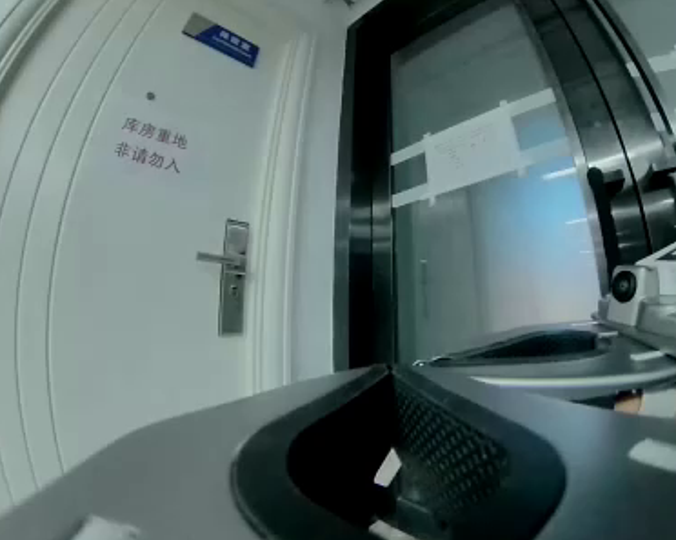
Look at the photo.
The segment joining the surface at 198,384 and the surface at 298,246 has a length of 50.7 cm.
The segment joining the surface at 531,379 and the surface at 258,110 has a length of 106.1 cm.
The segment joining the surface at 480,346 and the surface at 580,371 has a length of 5.1 cm.
